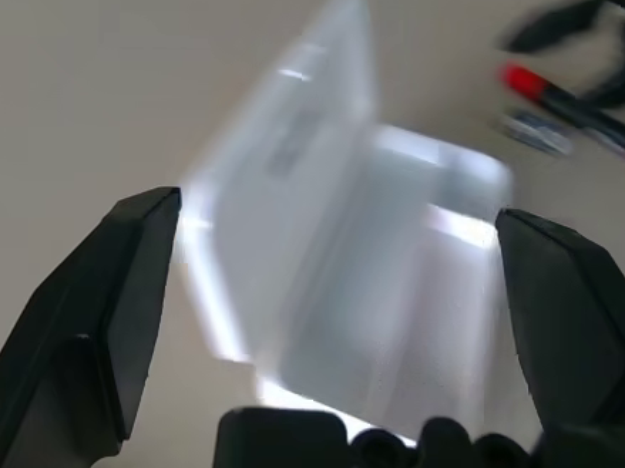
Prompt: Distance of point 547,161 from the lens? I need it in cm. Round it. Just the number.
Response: 38

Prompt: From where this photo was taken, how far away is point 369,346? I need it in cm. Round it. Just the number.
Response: 26

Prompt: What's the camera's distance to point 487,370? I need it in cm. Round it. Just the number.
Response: 25

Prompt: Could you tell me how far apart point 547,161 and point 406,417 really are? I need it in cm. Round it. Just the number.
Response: 22

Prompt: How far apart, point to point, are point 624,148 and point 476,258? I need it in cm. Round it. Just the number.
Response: 18

